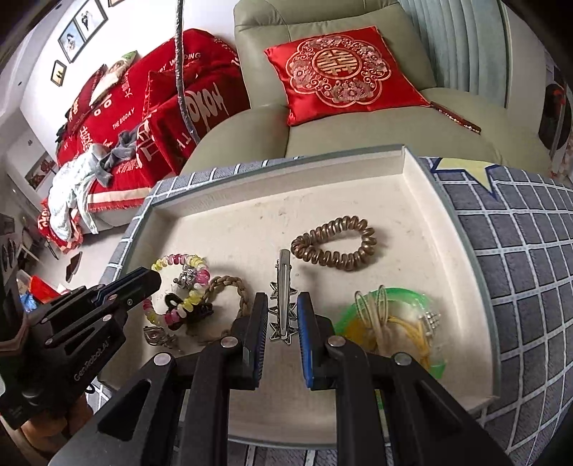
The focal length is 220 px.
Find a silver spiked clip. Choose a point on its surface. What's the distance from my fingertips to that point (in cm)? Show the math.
Where the fingertips would meet: pixel (282, 305), depth ≈ 12.9 cm
Silver spiked clip: pixel (283, 291), depth ≈ 13.7 cm
Ahead = object depth − fingertip depth = 13.7 − 12.9 = 0.8 cm
Right of the fingertips ≈ 0.1 cm
Down from the fingertips ≈ -0.7 cm
Distance = √(ahead² + right² + down²) = √(0.8² + 0.1² + (-0.7)²) = 1.1 cm
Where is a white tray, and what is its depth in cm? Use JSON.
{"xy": [237, 222], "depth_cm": 21.3}
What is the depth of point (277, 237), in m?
0.187
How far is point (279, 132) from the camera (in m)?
0.520
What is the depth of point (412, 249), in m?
0.146
